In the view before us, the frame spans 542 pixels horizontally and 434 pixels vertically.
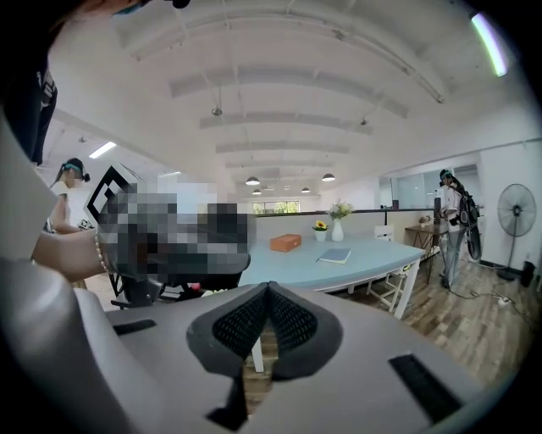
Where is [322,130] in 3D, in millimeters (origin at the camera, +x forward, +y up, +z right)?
(3435, 2869, 1654)

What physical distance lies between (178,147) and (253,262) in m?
3.485

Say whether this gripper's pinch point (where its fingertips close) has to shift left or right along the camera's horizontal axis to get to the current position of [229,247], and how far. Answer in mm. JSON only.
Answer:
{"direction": "left", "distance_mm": 35}

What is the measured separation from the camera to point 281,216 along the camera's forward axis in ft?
4.149

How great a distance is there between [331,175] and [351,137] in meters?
1.619

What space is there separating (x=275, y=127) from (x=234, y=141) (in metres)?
1.461

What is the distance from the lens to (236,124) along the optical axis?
3102 millimetres

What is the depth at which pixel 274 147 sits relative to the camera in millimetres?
4269

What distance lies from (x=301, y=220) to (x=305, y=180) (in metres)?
5.680

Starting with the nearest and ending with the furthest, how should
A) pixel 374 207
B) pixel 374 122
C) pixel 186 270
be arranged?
pixel 186 270, pixel 374 122, pixel 374 207

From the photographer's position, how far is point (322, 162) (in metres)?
5.188

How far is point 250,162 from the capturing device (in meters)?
4.964

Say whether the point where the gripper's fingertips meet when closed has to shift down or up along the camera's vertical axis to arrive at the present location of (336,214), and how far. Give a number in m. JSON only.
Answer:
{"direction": "up", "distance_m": 0.094}

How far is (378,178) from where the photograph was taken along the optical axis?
3.713 m

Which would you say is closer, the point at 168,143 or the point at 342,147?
the point at 168,143

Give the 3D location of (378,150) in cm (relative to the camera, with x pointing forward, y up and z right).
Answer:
(318.6, 231.1, 361.5)

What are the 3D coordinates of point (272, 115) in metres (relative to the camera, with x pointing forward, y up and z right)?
(2.902, 2.820, 0.047)

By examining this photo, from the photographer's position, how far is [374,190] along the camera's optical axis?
3835 mm

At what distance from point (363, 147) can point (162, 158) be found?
20.528 ft

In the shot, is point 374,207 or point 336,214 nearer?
point 336,214

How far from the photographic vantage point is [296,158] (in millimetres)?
4936

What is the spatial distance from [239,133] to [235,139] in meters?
0.306

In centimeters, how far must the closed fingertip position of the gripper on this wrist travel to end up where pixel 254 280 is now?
44.7

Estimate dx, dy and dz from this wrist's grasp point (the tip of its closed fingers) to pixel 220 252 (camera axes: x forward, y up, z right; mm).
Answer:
(12, 21, -42)

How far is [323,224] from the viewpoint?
1.082 metres

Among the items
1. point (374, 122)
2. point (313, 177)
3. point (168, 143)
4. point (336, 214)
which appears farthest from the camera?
point (313, 177)
